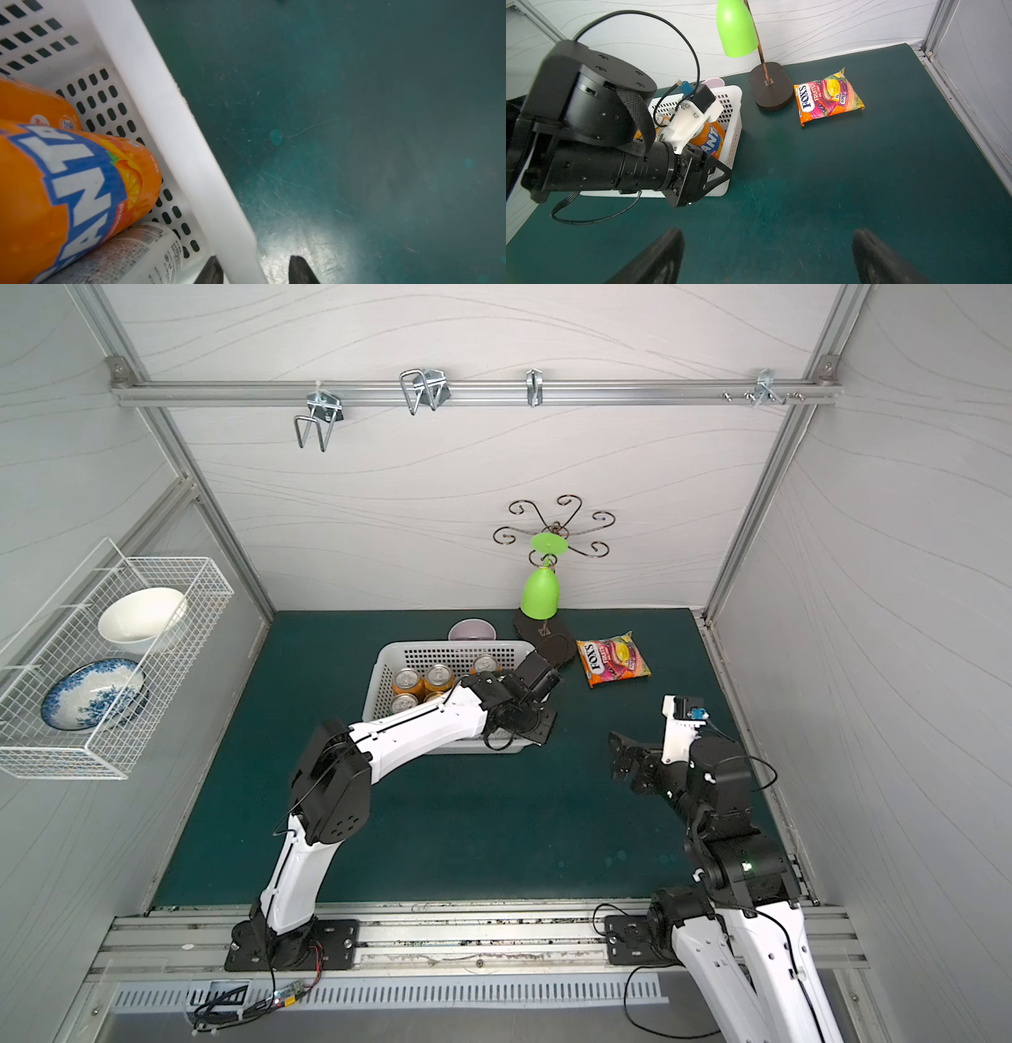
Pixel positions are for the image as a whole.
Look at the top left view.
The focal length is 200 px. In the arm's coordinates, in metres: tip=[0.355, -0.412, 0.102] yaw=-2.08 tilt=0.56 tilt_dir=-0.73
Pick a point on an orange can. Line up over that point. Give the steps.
Orange can: at (51, 197)
Where the gripper would land: (258, 267)
Offset right in the image ≈ -0.083 m
Offset up in the image ≈ 0.033 m
Image right, in the arm's axes = (cos(yaw), sin(yaw)) = (cos(-2.08), sin(-2.08)) = (-0.487, -0.873)
Image up, in the arm's axes = (-sin(yaw), cos(yaw)) = (0.873, -0.487)
Move = offset right × image right + offset up × image up = -0.083 × (-0.487, -0.873) + 0.033 × (0.873, -0.487) = (0.069, 0.056) m
Target = tip + move = (0.355, -0.412) + (0.069, 0.056) = (0.424, -0.356) m
Length of the move = √(0.069² + 0.056²) = 0.089 m
Lined up before moving (within 0.02 m)? 0.089 ≥ 0.02, so no
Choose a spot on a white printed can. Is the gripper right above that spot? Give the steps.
White printed can: at (113, 276)
Where the gripper would land: (258, 267)
Offset right in the image ≈ -0.071 m
Offset up in the image ≈ -0.008 m
Image right, in the arm's axes = (cos(yaw), sin(yaw)) = (cos(-2.08), sin(-2.08)) = (-0.487, -0.873)
Image up, in the arm's axes = (-sin(yaw), cos(yaw)) = (0.873, -0.487)
Move = offset right × image right + offset up × image up = -0.071 × (-0.487, -0.873) + (-0.008) × (0.873, -0.487) = (0.028, 0.066) m
Target = tip + move = (0.355, -0.412) + (0.028, 0.066) = (0.383, -0.346) m
Length of the move = √(0.028² + 0.066²) = 0.072 m
Lined up (within 0.02 m)? 0.072 ≥ 0.02, so no
